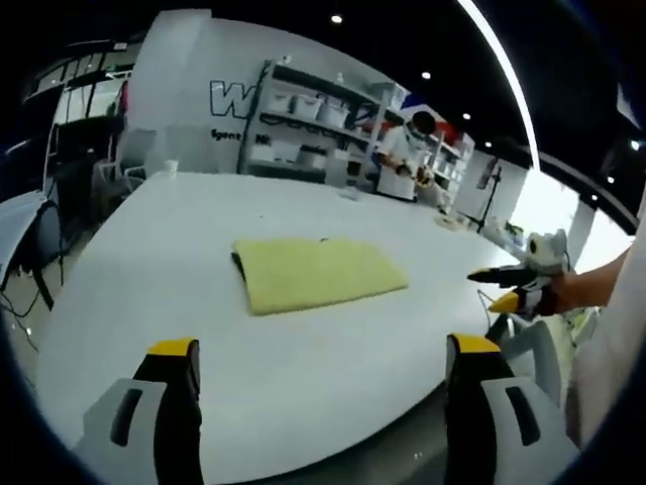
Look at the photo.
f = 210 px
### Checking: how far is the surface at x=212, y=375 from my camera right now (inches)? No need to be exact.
7 inches

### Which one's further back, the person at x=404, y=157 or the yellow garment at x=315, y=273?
the person

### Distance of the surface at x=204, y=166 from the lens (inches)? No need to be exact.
45 inches

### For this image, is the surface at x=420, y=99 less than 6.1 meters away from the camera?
yes

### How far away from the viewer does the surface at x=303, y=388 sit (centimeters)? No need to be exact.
21 centimeters

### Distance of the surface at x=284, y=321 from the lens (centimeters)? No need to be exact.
30 centimeters

